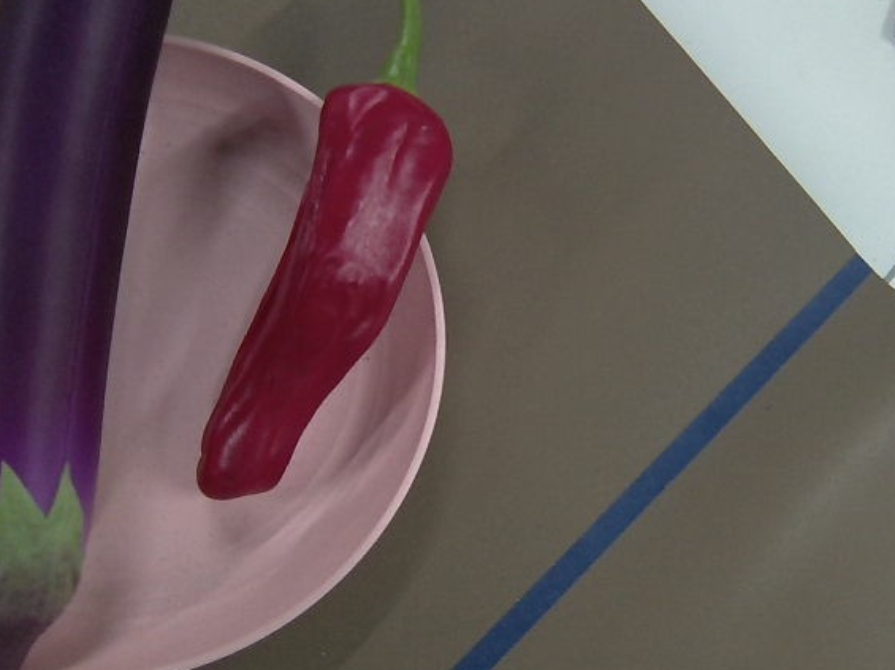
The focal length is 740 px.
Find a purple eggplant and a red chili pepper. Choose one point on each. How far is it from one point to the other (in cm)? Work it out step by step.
Purple eggplant: pixel (70, 230), depth ≈ 20.0 cm
Red chili pepper: pixel (333, 293), depth ≈ 21.2 cm
Offset in the image plane ≈ 7.1 cm
Depth offset = 21.2 − 20.0 = 1.2 cm
Distance = √(offset in the image plane² + depth offset²) = √(7.1² + 1.2²) = 7.2 cm
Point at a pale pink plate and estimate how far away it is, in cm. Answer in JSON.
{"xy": [181, 577], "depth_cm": 24.0}
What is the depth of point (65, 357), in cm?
20.1
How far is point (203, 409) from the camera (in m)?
0.250
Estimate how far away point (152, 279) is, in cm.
25.1
